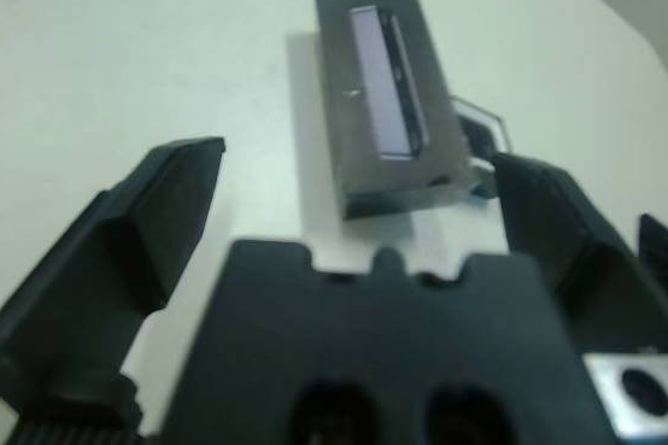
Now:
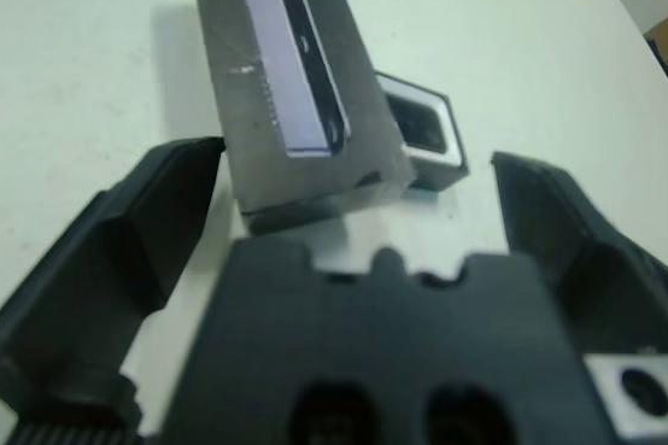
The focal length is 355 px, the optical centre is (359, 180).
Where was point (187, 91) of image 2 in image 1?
[307, 99]
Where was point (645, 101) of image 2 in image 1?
out of view
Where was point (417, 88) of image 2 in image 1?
[479, 110]
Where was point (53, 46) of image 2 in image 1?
[220, 57]
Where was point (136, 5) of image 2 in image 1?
[271, 29]
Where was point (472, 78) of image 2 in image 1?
[517, 107]
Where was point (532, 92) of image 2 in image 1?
[568, 123]
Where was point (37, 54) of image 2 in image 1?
[210, 62]
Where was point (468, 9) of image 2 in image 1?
[514, 45]
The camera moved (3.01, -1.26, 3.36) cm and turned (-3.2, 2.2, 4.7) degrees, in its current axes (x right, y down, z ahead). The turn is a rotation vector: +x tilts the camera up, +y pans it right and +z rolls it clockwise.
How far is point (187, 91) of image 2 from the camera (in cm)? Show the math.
Same point in image 1: (307, 99)
Lens distortion: small
With the camera's turn undone = (307, 99) rotated by (3.2, -2.2, -4.7) degrees = (285, 82)
Parallax in x = 285 − 187 = 98 px
Pixels from centre = 285 − 359 = -74 px
Depth = (focal length × move right − pixels from centre × move ahead) / parallax = (355 × 3.01 − (-74) × 3.36) / 98 = (1068.55 − (-248.64)) / 98 = 1317.19 / 98 = 13.4 cm
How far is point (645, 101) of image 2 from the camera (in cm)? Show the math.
Same point in image 1: out of view, so can't triangulate
Depth by eye ≈ 48.8 cm
